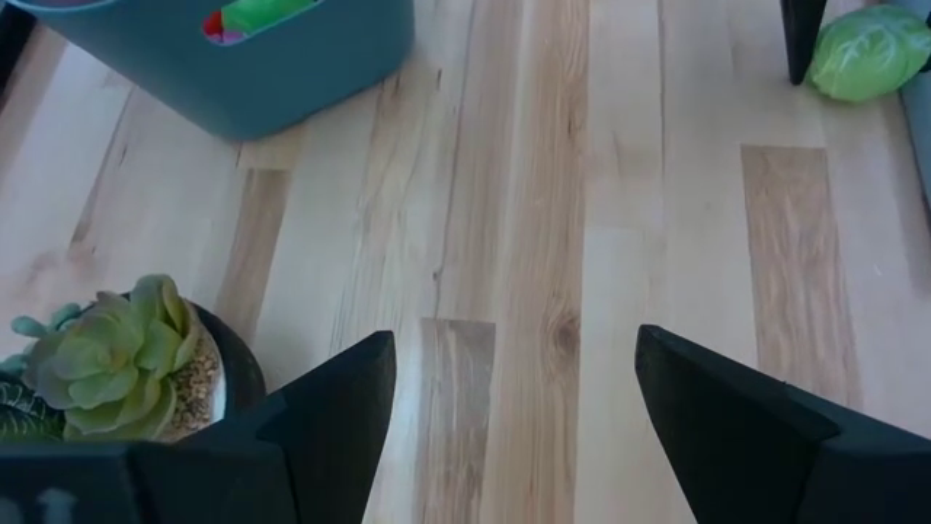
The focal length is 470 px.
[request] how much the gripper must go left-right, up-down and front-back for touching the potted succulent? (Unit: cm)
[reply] Left 14.1 centimetres, then down 4.3 centimetres, then forward 5.4 centimetres.
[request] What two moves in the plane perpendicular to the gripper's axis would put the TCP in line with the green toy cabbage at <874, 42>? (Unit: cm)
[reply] Right 19.9 centimetres, then up 8.2 centimetres.
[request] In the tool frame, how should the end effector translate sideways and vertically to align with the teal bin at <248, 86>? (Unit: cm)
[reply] Left 12.8 centimetres, then up 6.1 centimetres.
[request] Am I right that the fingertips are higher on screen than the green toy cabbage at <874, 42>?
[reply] No.
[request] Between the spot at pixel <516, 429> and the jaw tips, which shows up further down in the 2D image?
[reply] The spot at pixel <516, 429>.
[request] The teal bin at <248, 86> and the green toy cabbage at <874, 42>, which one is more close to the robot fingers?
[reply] The teal bin.
